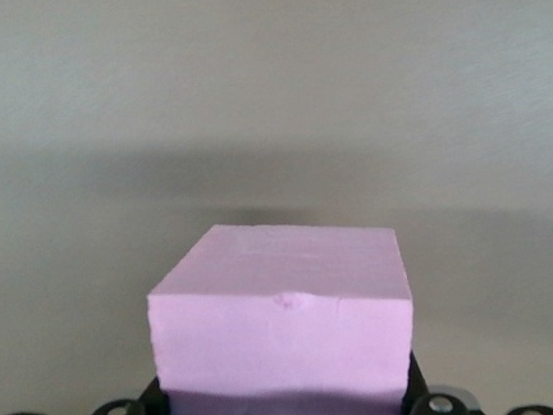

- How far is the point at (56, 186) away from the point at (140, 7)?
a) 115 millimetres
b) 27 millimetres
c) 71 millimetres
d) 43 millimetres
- a)
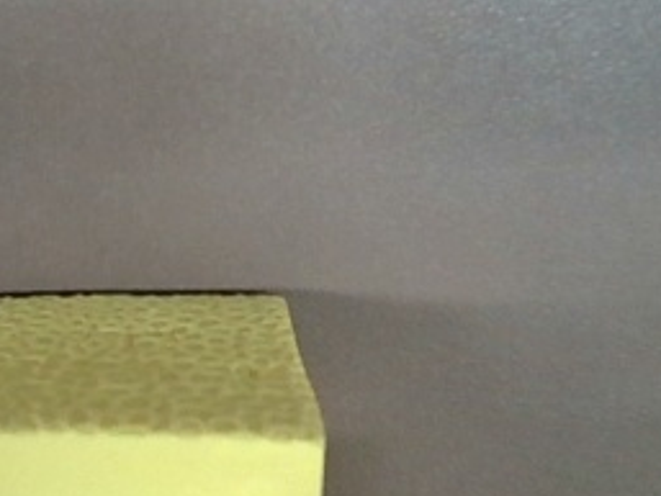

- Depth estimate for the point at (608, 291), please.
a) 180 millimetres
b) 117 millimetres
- a)
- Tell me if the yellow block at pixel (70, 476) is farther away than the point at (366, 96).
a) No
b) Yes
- a)
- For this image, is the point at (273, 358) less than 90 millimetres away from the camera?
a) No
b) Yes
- a)
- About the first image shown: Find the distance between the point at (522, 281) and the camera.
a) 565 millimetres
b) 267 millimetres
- b)
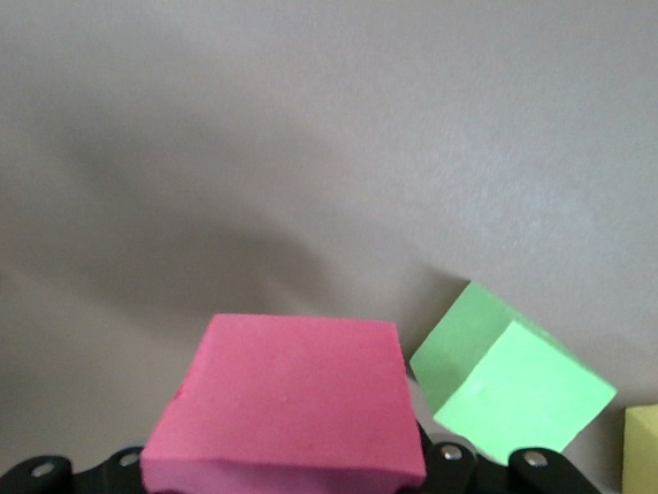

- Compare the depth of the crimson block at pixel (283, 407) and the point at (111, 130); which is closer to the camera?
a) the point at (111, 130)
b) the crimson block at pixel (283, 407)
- b)
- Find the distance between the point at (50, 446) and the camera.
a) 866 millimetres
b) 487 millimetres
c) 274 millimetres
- c)
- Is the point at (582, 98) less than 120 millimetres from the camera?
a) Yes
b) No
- b)
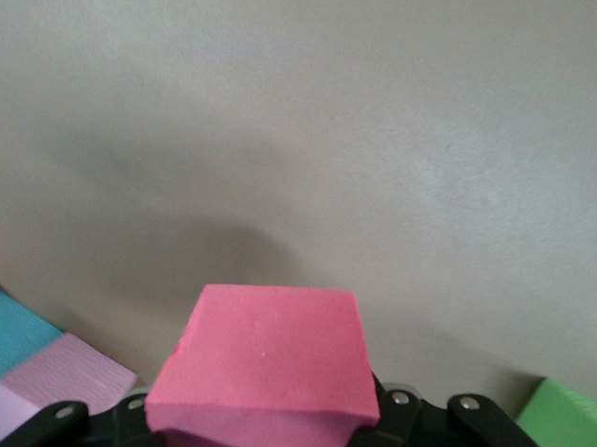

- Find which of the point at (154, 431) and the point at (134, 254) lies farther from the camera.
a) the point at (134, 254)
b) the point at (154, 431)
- a)
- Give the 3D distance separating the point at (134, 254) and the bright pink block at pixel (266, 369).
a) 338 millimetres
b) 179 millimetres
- b)
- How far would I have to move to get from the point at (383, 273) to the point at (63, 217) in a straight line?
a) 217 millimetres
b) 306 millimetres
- a)
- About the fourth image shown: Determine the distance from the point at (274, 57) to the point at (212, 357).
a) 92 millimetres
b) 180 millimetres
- b)
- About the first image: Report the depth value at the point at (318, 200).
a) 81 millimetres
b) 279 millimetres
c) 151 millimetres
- b)
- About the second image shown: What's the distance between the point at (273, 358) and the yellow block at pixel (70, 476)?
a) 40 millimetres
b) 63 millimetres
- a)
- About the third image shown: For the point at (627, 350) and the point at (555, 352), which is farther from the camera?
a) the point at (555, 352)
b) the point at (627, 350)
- b)
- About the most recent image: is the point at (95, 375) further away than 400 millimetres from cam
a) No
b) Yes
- a)
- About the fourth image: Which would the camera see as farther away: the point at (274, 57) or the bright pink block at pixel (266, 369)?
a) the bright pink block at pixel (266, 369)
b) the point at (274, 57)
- b)
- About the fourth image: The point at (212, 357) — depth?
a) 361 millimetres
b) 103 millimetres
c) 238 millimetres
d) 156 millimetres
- b)
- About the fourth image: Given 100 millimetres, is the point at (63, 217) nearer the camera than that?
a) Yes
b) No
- b)
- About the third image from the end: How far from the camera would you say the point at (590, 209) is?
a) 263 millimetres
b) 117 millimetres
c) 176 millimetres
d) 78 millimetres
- c)
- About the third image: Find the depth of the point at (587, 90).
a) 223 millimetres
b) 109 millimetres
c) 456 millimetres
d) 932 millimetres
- a)
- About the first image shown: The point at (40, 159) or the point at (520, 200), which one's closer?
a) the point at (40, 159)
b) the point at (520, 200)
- b)
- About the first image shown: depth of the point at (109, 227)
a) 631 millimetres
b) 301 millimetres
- b)
